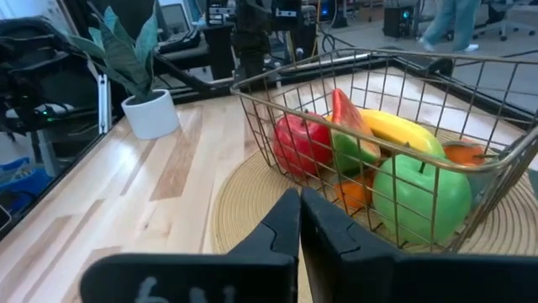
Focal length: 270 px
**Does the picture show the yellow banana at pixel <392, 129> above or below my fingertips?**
Above.

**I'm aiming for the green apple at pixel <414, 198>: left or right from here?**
Right.

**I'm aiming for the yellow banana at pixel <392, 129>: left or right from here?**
Right.

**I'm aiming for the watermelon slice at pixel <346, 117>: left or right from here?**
Right.

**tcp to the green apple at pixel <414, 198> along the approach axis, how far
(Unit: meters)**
0.101 meters.

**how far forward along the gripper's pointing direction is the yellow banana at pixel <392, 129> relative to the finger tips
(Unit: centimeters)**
21.3 centimeters.

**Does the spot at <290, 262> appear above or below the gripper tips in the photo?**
Below.

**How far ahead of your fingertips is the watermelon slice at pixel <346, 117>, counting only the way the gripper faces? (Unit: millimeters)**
196 millimeters.

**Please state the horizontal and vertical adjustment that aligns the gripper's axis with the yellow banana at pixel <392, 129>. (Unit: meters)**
Right 0.130 meters / down 0.030 meters.

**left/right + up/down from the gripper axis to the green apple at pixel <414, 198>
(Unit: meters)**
Right 0.106 meters / down 0.058 meters.

